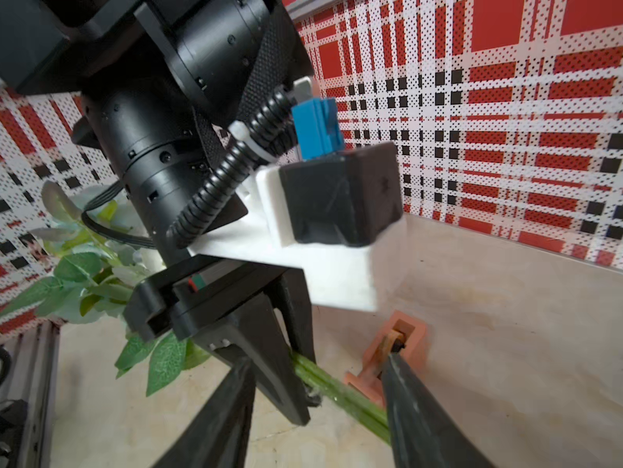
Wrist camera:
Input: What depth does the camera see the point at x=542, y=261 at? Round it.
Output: 43 centimetres.
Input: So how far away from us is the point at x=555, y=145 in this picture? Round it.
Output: 41 centimetres.
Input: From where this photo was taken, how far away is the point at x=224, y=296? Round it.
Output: 12 centimetres.
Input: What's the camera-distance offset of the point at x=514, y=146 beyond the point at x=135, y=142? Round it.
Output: 31 centimetres.
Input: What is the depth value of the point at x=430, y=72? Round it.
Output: 50 centimetres.
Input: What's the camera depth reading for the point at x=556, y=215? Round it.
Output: 45 centimetres.
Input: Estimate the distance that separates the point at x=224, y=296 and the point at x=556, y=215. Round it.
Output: 58 centimetres.
